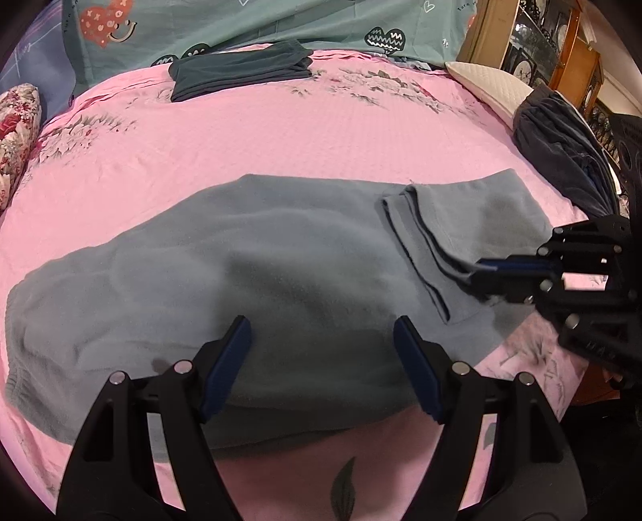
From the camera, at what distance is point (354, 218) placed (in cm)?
16.7

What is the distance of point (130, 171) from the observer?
0.626 feet

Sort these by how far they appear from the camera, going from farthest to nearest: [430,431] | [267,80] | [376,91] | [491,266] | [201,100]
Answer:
[376,91]
[267,80]
[201,100]
[491,266]
[430,431]

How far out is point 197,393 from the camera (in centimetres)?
6.4

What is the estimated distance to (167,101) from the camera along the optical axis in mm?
276

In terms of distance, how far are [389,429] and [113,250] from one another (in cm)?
20.9

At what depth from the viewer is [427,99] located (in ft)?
1.35

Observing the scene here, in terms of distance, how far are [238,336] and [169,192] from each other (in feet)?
0.51

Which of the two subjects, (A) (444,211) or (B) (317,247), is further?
(A) (444,211)

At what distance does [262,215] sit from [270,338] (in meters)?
0.08

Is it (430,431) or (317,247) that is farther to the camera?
(317,247)

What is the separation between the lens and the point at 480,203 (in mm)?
187

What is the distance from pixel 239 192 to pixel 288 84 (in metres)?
0.30

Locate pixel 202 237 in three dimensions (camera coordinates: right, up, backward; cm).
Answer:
(-7.4, 1.1, -14.2)

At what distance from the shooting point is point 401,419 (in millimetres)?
100

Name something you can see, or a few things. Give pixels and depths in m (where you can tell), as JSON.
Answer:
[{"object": "wooden cabinet", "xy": [541, 40]}, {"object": "floral pillow", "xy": [15, 132]}, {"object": "pink bedsheet", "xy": [280, 136], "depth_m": 0.240}, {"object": "teal quilt", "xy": [280, 24]}, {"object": "folded dark teal garment", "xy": [240, 67], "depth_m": 0.317}, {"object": "white pillow", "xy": [489, 83], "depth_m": 0.490}]

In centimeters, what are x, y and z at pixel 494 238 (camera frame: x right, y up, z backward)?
(14.3, 1.4, -16.8)

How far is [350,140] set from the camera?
251 mm
